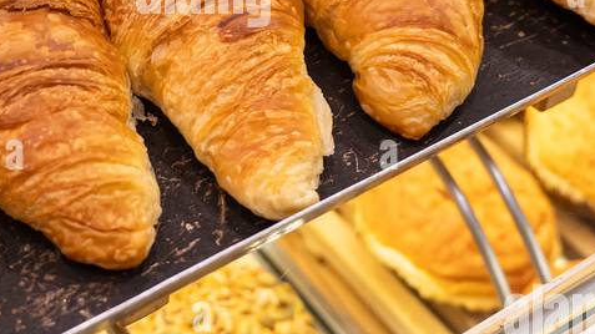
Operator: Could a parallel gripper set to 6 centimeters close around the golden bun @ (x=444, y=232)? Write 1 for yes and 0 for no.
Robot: 0
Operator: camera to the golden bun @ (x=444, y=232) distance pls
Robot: About 65.1 centimeters.
